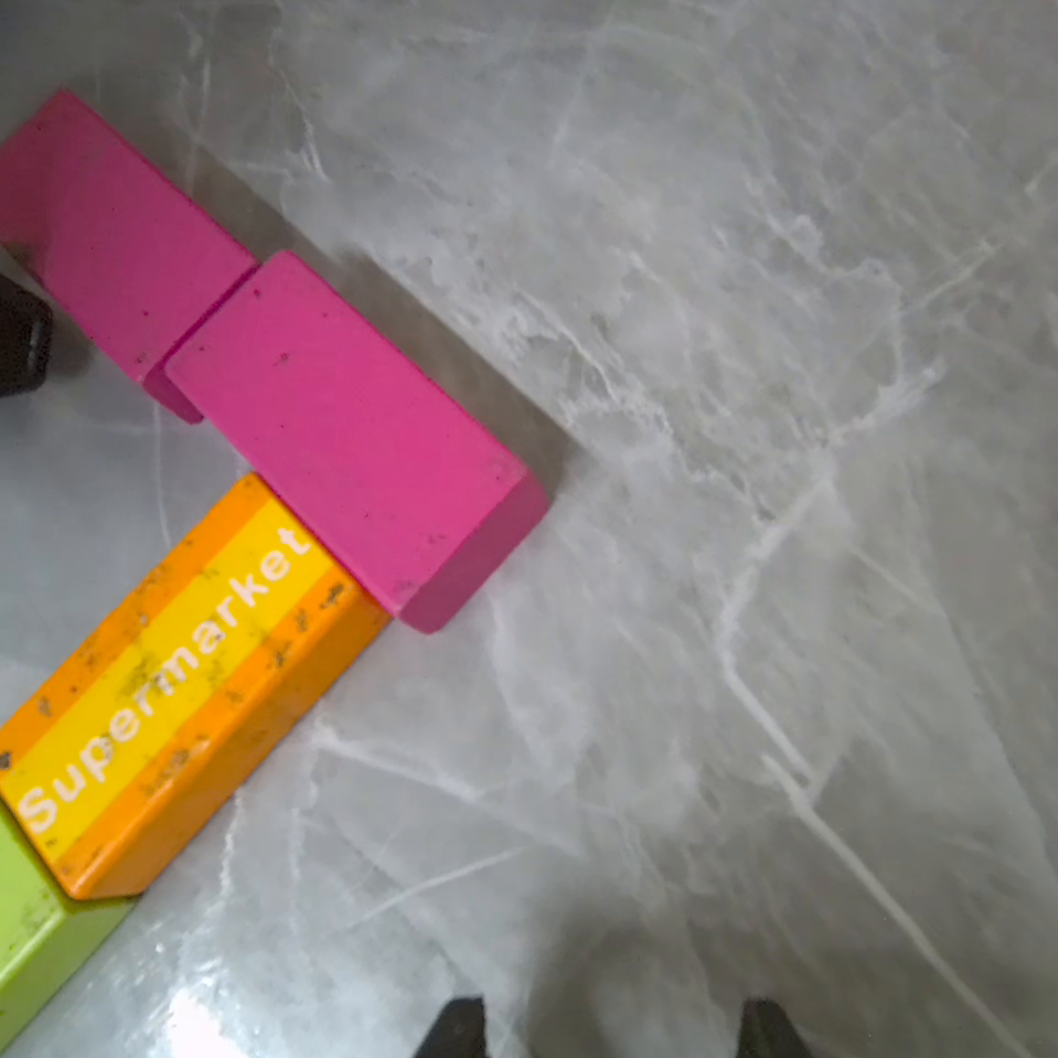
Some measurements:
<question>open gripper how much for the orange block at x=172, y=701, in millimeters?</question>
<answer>31 mm</answer>
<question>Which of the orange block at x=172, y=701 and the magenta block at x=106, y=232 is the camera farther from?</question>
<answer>The magenta block</answer>
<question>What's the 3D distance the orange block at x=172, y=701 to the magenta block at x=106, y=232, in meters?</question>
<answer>0.081 m</answer>
